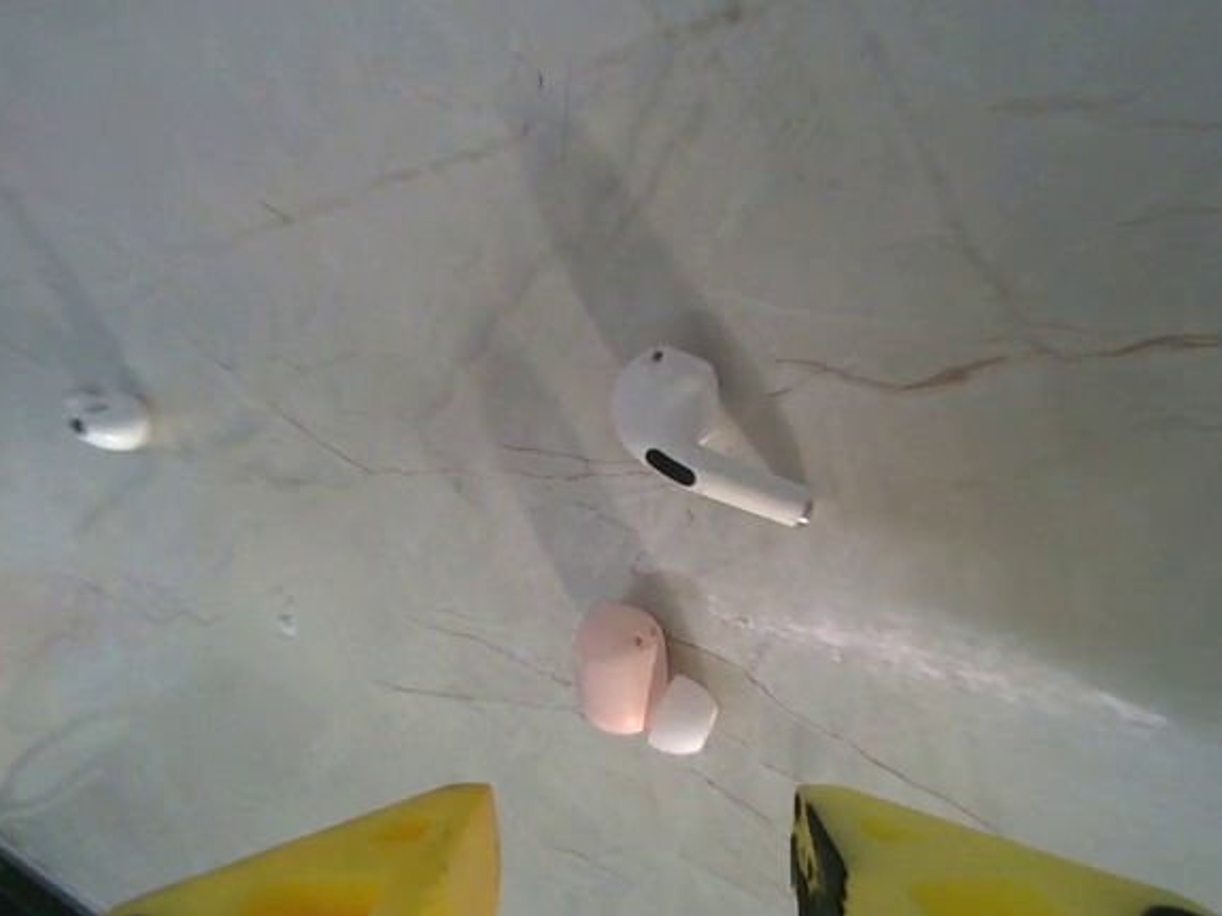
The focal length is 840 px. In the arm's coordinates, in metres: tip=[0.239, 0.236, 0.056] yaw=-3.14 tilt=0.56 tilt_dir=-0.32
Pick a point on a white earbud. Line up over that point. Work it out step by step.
White earbud: pixel (666, 398)
Going straight down, the gripper lands at: (790, 665)
Offset right in the image ≈ -0.016 m
Offset up in the image ≈ 0.042 m
Image right, in the arm's axes = (cos(yaw), sin(yaw)) = (cos(-3.14), sin(-3.14)) = (-1.000, -0.002)
Image up, in the arm's axes = (-sin(yaw), cos(yaw)) = (0.002, -1.000)
Move = offset right × image right + offset up × image up = -0.016 × (-1.000, -0.002) + 0.042 × (0.002, -1.000) = (0.016, -0.042) m
Goal = tip + move = (0.239, 0.236) + (0.016, -0.042) = (0.255, 0.194) m
Distance to move = √(0.016² + (-0.042)²) = 0.045 m
Already lined up (within 0.02 m)? 0.045 ≥ 0.02, so no
